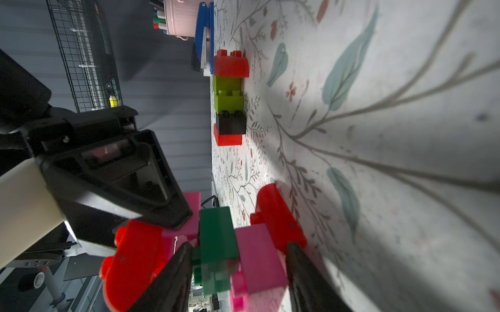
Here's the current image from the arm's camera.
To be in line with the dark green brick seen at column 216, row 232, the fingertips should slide 1.5 centimeters to the left.
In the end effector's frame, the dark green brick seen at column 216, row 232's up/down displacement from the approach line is 0.5 centimeters up.
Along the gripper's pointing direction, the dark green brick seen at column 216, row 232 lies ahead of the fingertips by 0.8 centimeters.
